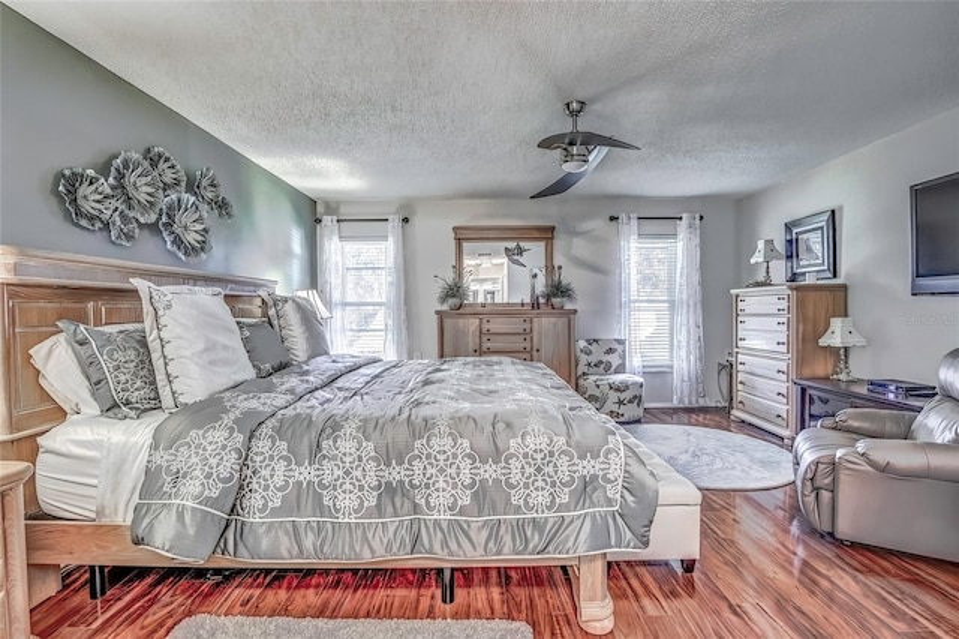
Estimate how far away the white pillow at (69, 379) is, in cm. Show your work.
Edge pixels: (51, 336), (91, 415)
Actual span: about 38.0 cm
Apparent span = sqrt((91 - 51)^2 + (415 - 336)^2) = 89 px
Focal length: about 470 px
Depth = focal length * actual span / apparent span = 470 * 38.0 / 89 = 200.7 cm
